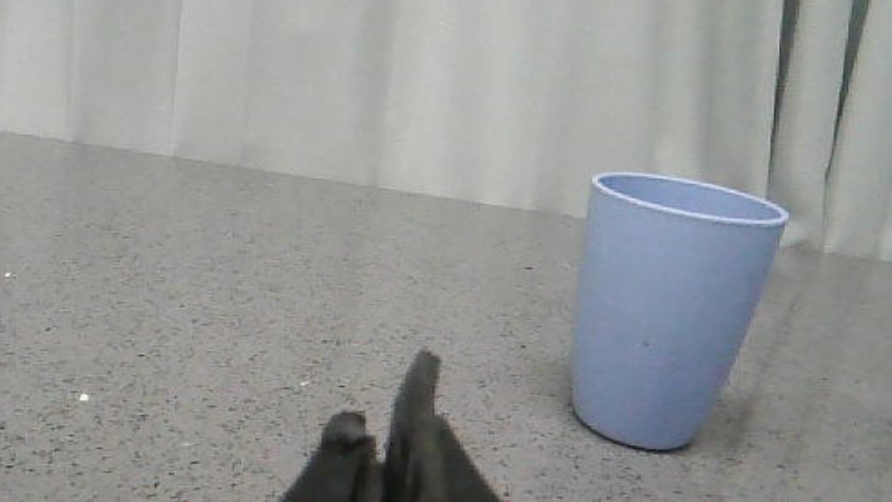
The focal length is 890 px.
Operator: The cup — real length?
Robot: Probably 12.3 cm.
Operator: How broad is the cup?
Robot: The cup: about 6.9 cm.
